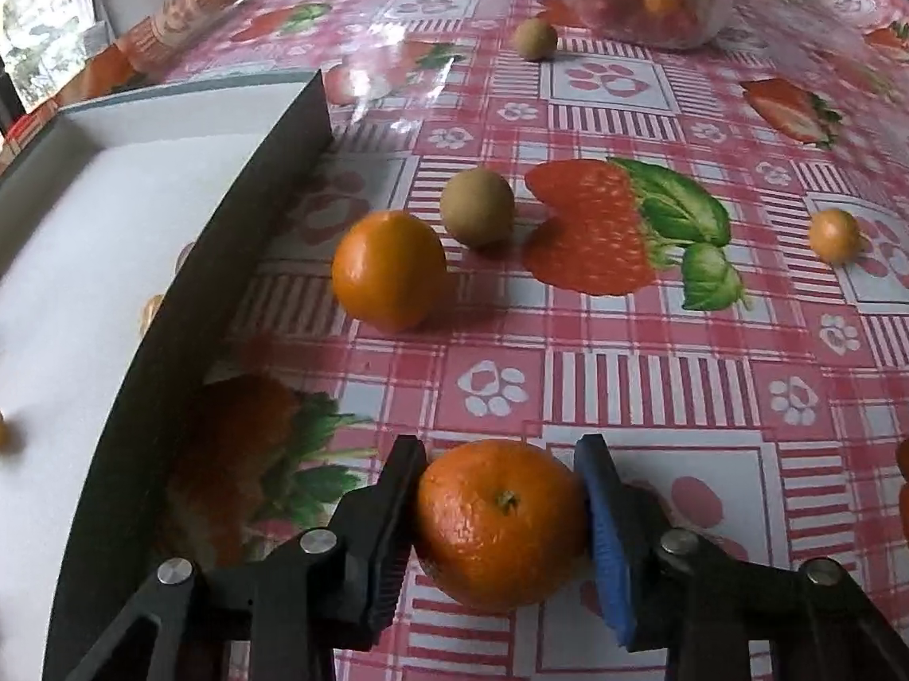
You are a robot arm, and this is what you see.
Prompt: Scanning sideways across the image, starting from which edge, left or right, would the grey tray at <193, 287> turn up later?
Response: Right

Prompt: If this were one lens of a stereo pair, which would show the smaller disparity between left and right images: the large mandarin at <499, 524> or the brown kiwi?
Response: The brown kiwi

